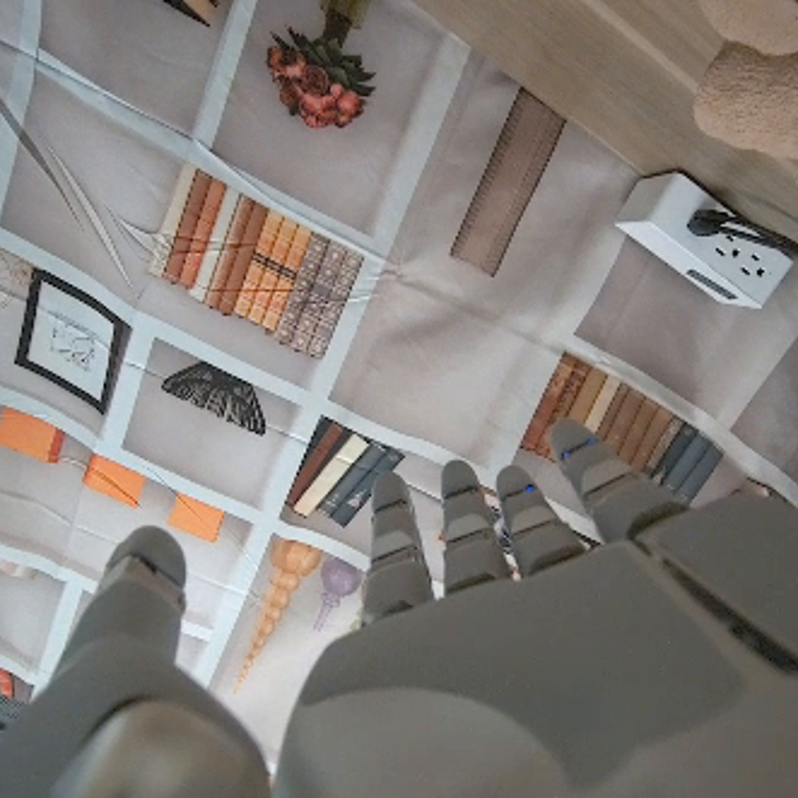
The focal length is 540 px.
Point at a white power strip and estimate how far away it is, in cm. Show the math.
Location: (738, 268)
Edge pixels: (634, 188), (773, 291)
Size in pixels = √((773 − 634)² + (291 − 188)²) = 173 px
Actual size ≈ 15.4 cm
Depth = focal length × actual size ÷ size in pixels = 540 × 15.4 ÷ 173 = 48.1 cm
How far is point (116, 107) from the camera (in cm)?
49.7
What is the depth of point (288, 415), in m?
0.581
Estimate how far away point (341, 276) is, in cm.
54.3
